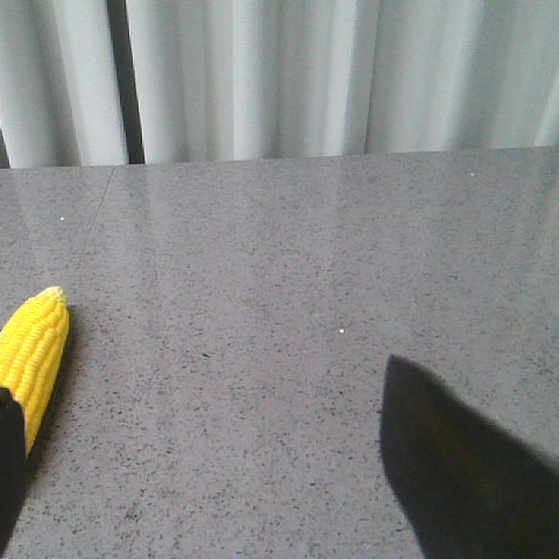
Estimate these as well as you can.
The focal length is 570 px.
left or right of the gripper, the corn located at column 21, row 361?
I'm going with left.
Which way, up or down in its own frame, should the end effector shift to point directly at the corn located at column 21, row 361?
It's down in the gripper's frame.
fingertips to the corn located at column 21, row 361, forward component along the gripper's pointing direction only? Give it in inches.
Looks like 8.8 in.
